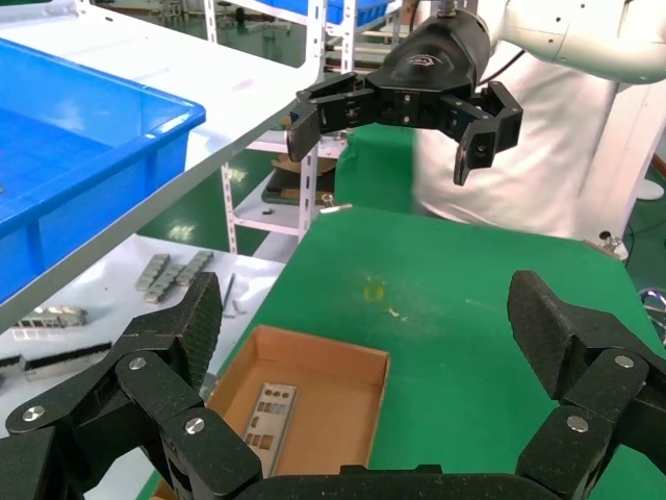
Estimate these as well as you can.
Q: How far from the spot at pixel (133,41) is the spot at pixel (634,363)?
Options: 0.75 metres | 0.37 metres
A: 0.75 metres
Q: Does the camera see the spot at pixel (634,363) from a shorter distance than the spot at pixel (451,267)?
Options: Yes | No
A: Yes
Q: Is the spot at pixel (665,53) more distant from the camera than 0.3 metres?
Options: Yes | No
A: Yes
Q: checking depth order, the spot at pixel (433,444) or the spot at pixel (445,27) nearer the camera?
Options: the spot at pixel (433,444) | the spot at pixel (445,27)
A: the spot at pixel (445,27)
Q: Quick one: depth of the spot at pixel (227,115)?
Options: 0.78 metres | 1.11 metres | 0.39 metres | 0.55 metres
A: 0.55 metres
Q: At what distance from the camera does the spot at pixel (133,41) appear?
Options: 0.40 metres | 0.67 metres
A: 0.67 metres
